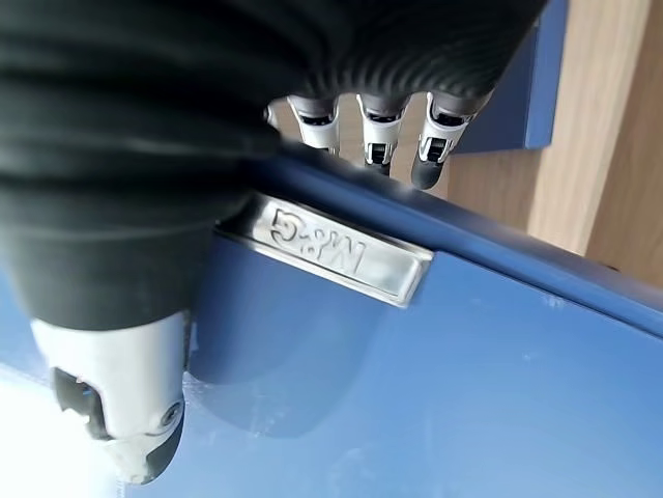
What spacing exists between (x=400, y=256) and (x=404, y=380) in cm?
4.6

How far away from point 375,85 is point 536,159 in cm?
46.8

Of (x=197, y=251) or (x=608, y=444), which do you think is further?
(x=608, y=444)

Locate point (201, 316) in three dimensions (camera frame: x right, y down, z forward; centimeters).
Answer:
(-3.8, 1.7, 10.9)

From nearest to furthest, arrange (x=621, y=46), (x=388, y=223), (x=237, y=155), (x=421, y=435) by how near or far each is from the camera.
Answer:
(x=237, y=155) → (x=388, y=223) → (x=421, y=435) → (x=621, y=46)

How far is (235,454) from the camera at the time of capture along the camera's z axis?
118 millimetres

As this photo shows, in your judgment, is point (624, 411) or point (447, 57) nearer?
point (447, 57)

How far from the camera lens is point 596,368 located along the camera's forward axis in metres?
0.110

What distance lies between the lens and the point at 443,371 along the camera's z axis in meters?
0.110

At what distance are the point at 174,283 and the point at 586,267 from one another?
0.413ft

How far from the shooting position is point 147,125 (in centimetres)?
4.4

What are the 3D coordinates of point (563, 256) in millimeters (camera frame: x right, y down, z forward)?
(84, -3, 112)

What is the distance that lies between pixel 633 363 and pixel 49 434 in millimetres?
194

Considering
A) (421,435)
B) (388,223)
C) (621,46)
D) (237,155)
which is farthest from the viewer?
(621,46)

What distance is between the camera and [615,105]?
33.0cm

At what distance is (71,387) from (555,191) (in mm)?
507

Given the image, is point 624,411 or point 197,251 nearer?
point 197,251

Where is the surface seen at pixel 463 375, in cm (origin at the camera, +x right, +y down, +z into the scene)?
(4.9, 3.7, 11.0)

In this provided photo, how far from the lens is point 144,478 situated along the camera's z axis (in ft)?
0.303

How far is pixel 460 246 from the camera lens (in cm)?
9.5

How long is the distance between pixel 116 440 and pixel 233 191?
60 millimetres

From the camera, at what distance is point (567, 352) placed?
10.9 cm

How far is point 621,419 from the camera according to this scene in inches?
4.17
